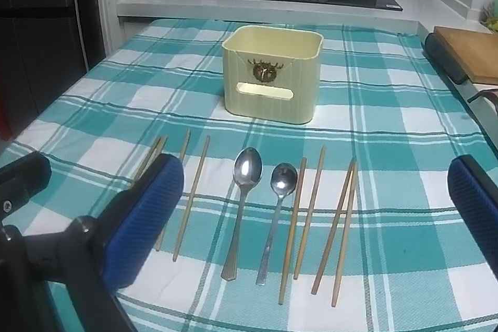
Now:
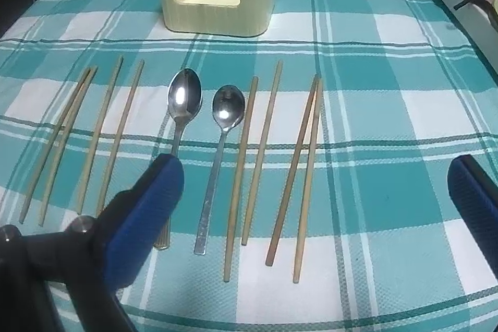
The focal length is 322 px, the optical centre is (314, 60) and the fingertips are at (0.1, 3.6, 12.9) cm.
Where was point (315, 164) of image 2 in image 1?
[351, 225]
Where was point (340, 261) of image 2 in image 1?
[367, 293]
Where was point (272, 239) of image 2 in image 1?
[316, 276]
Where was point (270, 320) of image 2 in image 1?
[313, 330]
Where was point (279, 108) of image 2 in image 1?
[323, 182]
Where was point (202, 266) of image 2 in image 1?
[262, 293]
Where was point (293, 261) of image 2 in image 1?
[332, 292]
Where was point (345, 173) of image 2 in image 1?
[373, 232]
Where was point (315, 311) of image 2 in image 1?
[347, 326]
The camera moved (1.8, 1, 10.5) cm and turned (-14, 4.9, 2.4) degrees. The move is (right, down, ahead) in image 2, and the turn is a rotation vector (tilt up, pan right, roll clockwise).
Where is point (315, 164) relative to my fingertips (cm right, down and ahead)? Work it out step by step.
Same point in image 1: (351, 225)
Lens distortion: too large to triangulate
Depth by eye ≈ 29.3 cm
Right of the camera ≈ 0.1 cm
Down from the camera ≈ 9.8 cm
Offset = (right, down, depth) - fingertips = (0.1, 9.8, 29.3) - (0.1, 3.6, 12.9) = (0.0, 6.2, 16.4) cm
Between the fingers? no
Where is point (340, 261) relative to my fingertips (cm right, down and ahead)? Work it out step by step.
Same point in image 1: (367, 293)
Lens distortion: too large to triangulate
Depth by eye ≈ 21.6 cm
Right of the camera ≈ 2.0 cm
Down from the camera ≈ 15.7 cm
Offset = (right, down, depth) - fingertips = (2.0, 15.7, 21.6) - (0.1, 3.6, 12.9) = (1.9, 12.1, 8.7) cm
Between the fingers? no
